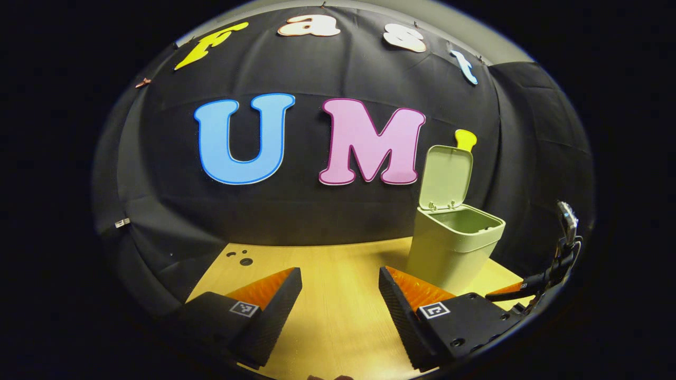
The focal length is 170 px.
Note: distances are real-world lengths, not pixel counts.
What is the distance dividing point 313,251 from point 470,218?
58.6 cm

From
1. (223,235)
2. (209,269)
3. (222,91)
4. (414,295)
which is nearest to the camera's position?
(414,295)

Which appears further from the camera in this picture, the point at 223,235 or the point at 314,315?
the point at 223,235

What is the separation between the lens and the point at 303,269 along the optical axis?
1.721 ft

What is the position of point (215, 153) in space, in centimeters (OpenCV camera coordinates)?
(-37.6, -14.4, 39.9)

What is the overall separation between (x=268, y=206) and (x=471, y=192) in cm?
88.5

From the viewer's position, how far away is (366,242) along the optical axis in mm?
676

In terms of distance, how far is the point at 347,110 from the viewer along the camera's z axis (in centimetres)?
44.2

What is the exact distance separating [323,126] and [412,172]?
349 mm

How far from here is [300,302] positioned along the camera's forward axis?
375 mm

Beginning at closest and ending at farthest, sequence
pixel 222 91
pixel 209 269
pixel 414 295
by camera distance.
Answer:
pixel 414 295 → pixel 222 91 → pixel 209 269

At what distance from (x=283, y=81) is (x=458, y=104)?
2.228 feet

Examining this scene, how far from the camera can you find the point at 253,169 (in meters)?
0.45

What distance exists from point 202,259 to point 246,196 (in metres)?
0.45

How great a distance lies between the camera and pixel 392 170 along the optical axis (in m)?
0.54

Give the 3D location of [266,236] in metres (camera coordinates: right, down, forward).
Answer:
(-0.275, 0.178, 0.587)

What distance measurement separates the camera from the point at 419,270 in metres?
0.39

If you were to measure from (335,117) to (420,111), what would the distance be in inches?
12.21

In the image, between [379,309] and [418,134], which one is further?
[418,134]

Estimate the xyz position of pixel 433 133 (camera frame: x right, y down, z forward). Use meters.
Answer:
(0.348, -0.257, 0.515)

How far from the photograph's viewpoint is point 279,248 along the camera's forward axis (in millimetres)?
635

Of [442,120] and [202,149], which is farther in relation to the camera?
[442,120]

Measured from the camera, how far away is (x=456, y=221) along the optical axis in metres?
0.45
